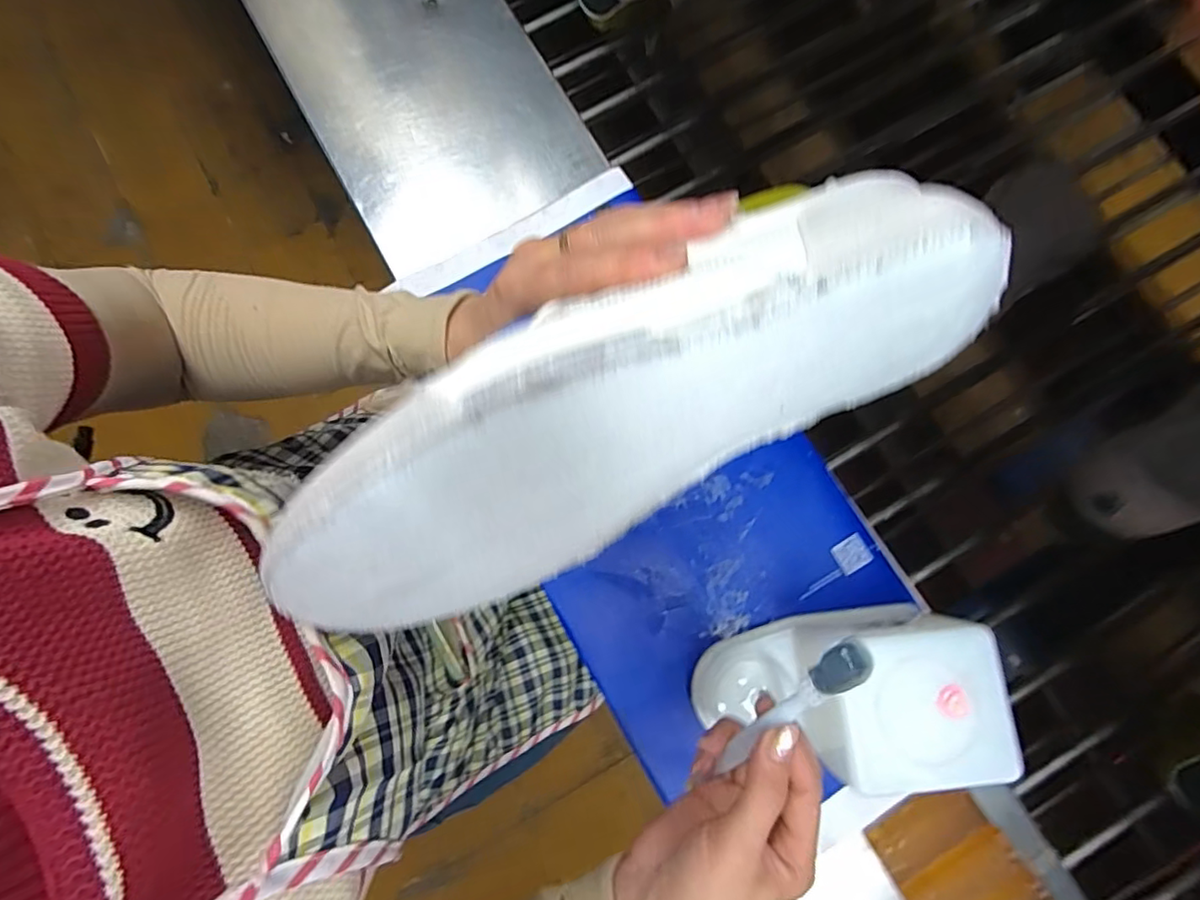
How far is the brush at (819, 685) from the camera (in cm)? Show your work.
Opposite edges: (715, 764), (872, 658)
True size across the view ≈ 9.5 cm
Size in the image = √((872 − 715)² + (764 − 658)²) = 189 px
Focal length ≈ 550 px
Distance from the camera = focal length × true size / size in the image = 550 × 9.5 / 189 = 27.6 cm
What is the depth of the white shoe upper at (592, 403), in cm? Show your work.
Opposite edges: (269, 595), (984, 207)
True size across the view ≈ 30.8 cm
Size in the image = √((984 − 269)² + (595 − 207)²) = 813 px
Distance from the camera = focal length × true size / size in the image = 550 × 30.8 / 813 = 20.8 cm
